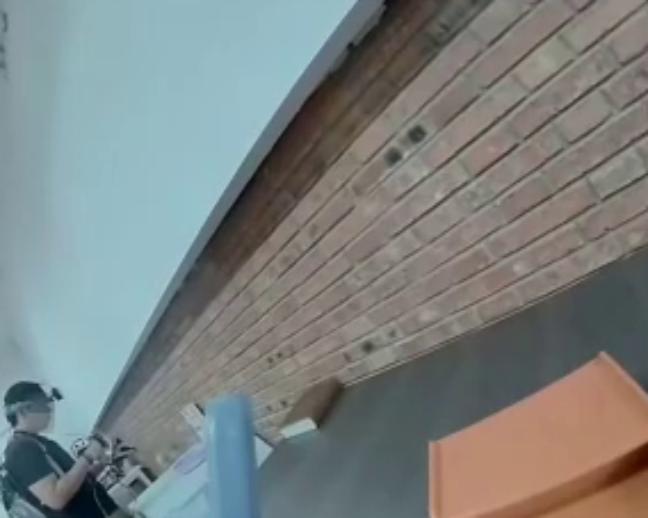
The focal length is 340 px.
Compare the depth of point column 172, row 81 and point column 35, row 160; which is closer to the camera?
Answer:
point column 172, row 81
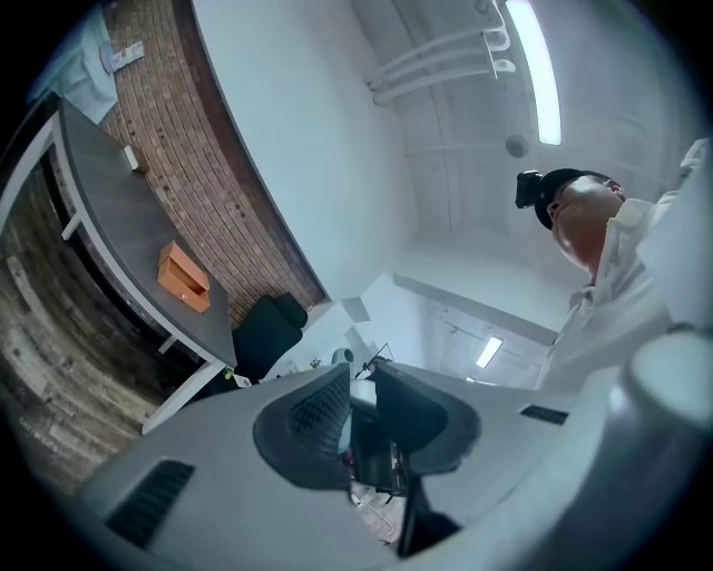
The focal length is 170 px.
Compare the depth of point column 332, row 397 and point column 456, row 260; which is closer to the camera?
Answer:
point column 332, row 397
